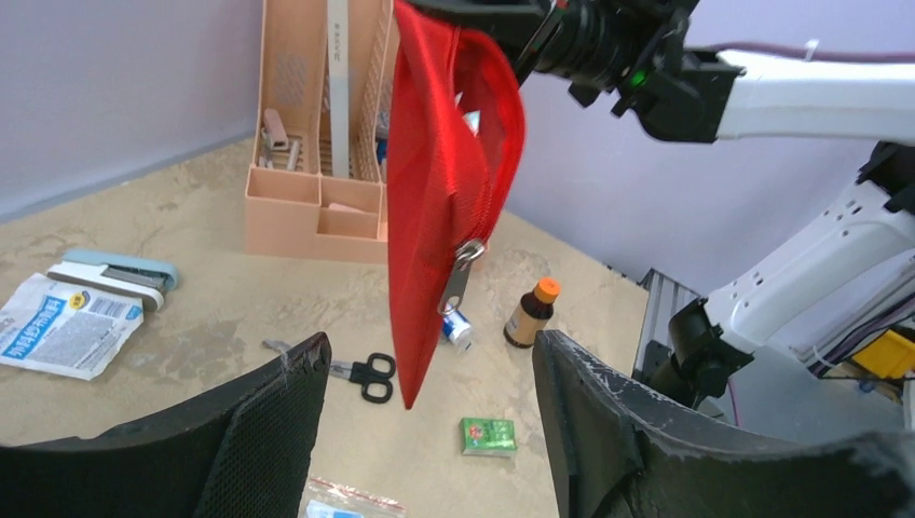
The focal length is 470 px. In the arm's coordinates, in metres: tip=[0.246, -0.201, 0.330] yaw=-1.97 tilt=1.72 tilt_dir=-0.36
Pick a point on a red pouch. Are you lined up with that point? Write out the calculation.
Red pouch: at (452, 166)
Where the gripper would land if lowered straight down: below the picture
Gap right in the picture ≈ -0.010 m
Gap up in the picture ≈ 0.024 m
Picture right, in the arm's axes = (cos(yaw), sin(yaw)) = (cos(-1.97), sin(-1.97)) = (-0.389, -0.921)
Picture up, in the arm's axes = (-sin(yaw), cos(yaw)) = (0.921, -0.389)
Move = gap right · picture right + gap up · picture up = -0.010 · (-0.389, -0.921) + 0.024 · (0.921, -0.389) = (0.026, 0.000) m
Goal = tip + move = (0.246, -0.201) + (0.026, 0.000) = (0.272, -0.201) m
Length of the move = √(0.026² + 0.000²) = 0.026 m
Lined up (within 0.02 m)? 0.026 ≥ 0.02, so no
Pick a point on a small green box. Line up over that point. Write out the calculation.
Small green box: at (487, 434)
Where the gripper would land if lowered straight down: below the picture
Gap right in the picture ≈ 0.125 m
Gap up in the picture ≈ 0.162 m
Picture right, in the arm's axes = (cos(yaw), sin(yaw)) = (cos(-1.97), sin(-1.97)) = (-0.389, -0.921)
Picture up, in the arm's axes = (-sin(yaw), cos(yaw)) = (0.921, -0.389)
Move = gap right · picture right + gap up · picture up = 0.125 · (-0.389, -0.921) + 0.162 · (0.921, -0.389) = (0.101, -0.178) m
Goal = tip + move = (0.246, -0.201) + (0.101, -0.178) = (0.347, -0.379) m
Length of the move = √(0.101² + (-0.178)²) = 0.205 m
Lined up before moving (within 0.02 m)? 0.205 ≥ 0.02, so no
